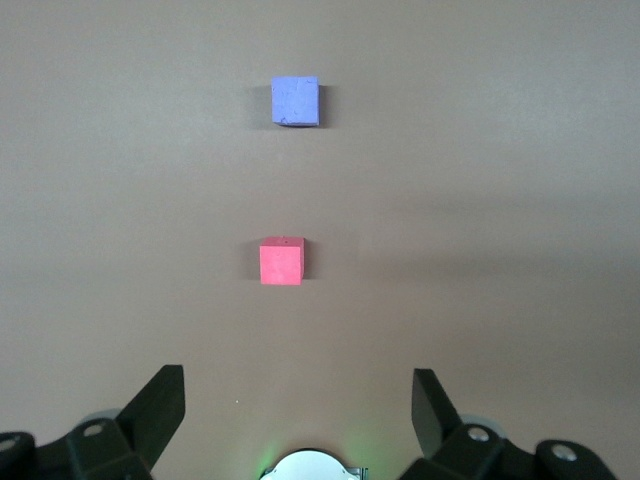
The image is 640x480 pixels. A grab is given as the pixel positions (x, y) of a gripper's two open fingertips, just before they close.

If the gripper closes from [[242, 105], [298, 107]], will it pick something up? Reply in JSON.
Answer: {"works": false, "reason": "finger_hits_object"}

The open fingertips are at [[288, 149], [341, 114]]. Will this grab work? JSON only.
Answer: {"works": false, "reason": "slips"}

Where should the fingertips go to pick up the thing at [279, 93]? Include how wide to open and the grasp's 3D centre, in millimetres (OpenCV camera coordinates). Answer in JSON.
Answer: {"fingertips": [[269, 103], [326, 103]], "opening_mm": 81, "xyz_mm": [-36, -199, 547]}

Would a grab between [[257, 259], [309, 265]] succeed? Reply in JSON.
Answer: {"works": true}

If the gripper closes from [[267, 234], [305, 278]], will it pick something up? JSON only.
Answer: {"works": true}

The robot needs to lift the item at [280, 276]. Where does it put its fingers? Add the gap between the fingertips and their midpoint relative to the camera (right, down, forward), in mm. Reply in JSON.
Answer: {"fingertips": [[257, 259], [309, 260]], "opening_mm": 80, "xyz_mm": [-61, 24, 598]}

